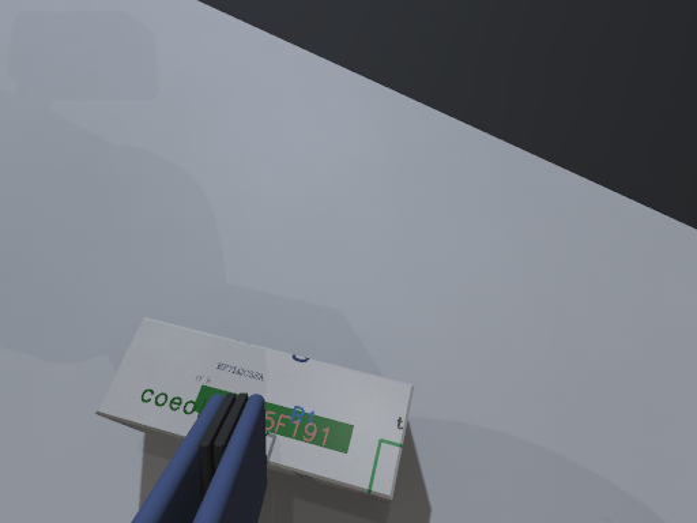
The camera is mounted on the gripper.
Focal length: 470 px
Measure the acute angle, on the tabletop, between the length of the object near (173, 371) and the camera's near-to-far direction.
approximately 72°
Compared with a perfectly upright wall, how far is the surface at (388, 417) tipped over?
approximately 90°
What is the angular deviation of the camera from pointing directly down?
approximately 29°
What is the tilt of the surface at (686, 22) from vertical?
approximately 90°
